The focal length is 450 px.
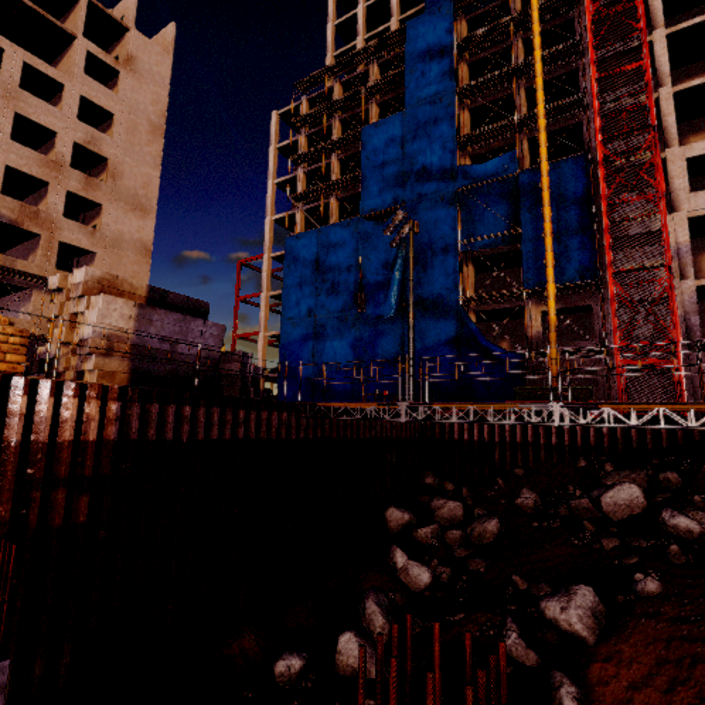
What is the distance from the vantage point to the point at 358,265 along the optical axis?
3610cm

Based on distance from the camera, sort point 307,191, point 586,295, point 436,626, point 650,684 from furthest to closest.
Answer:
point 307,191, point 586,295, point 650,684, point 436,626

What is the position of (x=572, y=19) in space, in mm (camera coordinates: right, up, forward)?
(15139, 23170, 32300)

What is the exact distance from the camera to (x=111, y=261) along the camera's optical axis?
34.3 metres

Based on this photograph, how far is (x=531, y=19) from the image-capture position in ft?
102

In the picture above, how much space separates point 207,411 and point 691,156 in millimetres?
30495

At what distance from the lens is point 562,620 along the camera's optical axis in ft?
36.7

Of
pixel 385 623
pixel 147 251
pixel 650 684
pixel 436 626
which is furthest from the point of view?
pixel 147 251

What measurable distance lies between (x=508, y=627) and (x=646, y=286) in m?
22.9

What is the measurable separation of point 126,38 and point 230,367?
1545 inches

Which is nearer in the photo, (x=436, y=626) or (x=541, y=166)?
(x=436, y=626)

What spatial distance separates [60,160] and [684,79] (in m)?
43.6

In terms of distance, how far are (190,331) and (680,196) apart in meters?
28.6

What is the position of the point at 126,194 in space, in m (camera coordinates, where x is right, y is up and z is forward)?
(-18.78, 13.10, 35.77)

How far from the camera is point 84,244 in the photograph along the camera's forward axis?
32548 millimetres

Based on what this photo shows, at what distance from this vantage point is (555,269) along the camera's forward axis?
2842cm

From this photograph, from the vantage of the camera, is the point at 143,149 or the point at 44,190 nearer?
the point at 44,190

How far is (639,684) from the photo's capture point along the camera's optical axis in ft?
32.5

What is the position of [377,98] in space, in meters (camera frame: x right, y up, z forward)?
(2.09, 22.71, 40.20)

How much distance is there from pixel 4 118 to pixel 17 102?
1.65 metres

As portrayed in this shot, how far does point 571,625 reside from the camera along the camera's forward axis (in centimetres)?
1107

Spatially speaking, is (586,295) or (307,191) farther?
(307,191)

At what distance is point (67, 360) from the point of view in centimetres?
1094
